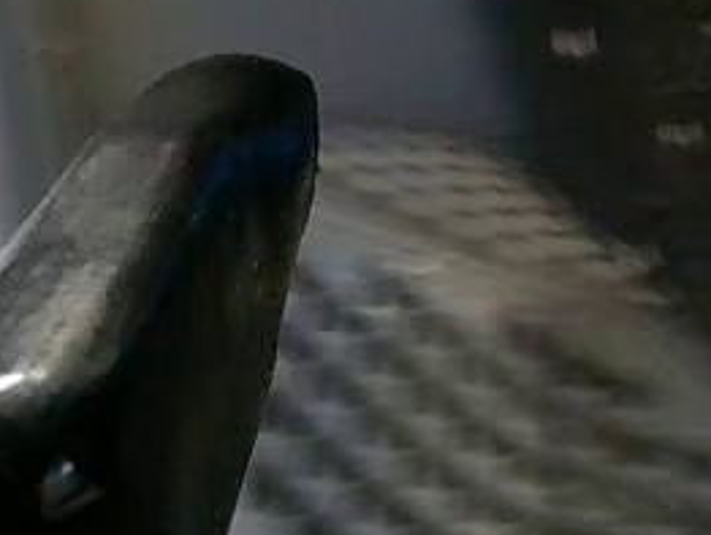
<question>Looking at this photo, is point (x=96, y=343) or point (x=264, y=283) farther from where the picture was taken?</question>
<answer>point (x=264, y=283)</answer>
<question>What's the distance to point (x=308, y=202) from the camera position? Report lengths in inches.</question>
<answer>approximately 3.8 inches</answer>
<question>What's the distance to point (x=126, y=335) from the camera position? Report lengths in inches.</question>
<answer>approximately 2.5 inches</answer>
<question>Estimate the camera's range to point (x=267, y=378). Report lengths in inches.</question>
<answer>approximately 3.6 inches</answer>
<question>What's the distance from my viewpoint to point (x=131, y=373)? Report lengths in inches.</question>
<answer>approximately 2.5 inches</answer>
